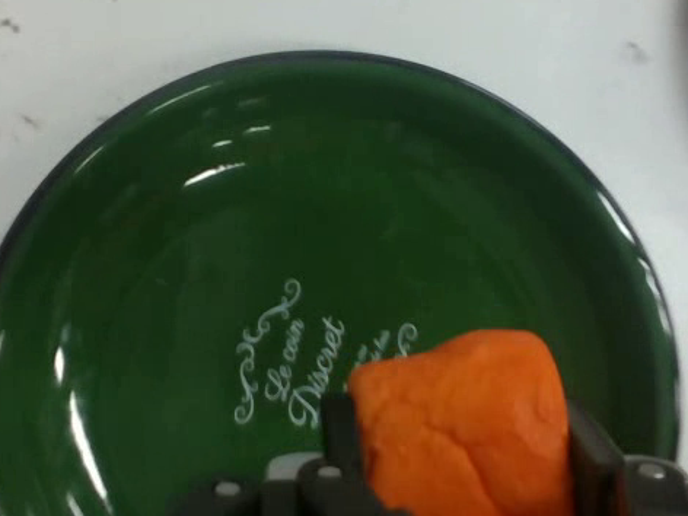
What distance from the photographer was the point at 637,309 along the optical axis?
0.287 meters

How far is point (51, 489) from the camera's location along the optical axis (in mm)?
280

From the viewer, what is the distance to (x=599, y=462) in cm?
15.0

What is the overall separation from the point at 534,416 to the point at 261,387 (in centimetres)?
15.3

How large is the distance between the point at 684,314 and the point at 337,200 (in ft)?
0.422

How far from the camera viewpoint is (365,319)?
0.310 m

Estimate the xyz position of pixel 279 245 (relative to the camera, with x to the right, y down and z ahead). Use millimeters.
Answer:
(-23, -4, 314)

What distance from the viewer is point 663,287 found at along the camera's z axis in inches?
12.60

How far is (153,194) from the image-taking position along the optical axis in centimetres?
30.8

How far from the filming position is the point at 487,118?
302mm

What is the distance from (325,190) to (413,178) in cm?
3.2

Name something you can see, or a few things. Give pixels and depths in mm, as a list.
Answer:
- orange chunk (468, 445): 162 mm
- green plate (130, 312): 304 mm

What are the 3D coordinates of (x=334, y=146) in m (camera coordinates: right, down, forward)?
(-0.003, -0.040, 0.317)

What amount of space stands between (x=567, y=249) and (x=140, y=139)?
5.88 inches

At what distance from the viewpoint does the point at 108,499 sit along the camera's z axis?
287mm

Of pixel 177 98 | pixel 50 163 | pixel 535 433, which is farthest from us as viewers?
pixel 50 163

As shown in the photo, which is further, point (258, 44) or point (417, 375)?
point (258, 44)

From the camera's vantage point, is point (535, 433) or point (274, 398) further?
point (274, 398)
